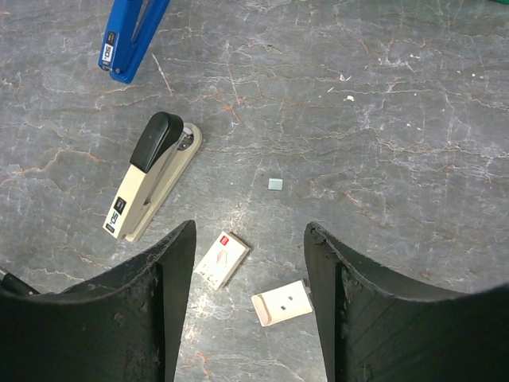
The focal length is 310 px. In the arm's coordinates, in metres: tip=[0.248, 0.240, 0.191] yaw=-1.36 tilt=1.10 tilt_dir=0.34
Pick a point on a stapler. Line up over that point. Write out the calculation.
Stapler: at (169, 143)
Spot straight below the gripper: (293, 243)
Error right in the image ≈ -0.118 m
Error up in the image ≈ 0.101 m
Image right, in the arm's axes = (cos(yaw), sin(yaw)) = (cos(-1.36), sin(-1.36)) = (0.209, -0.978)
Image up, in the arm's axes = (-sin(yaw), cos(yaw)) = (0.978, 0.209)
Move = error right × image right + error up × image up = -0.118 × (0.209, -0.978) + 0.101 × (0.978, 0.209) = (0.074, 0.137) m
New position = tip + move = (0.248, 0.240) + (0.074, 0.137) = (0.322, 0.377) m
Distance to move = √(0.074² + 0.137²) = 0.156 m
Lined up before moving (within 0.02 m)? 0.156 ≥ 0.02, so no
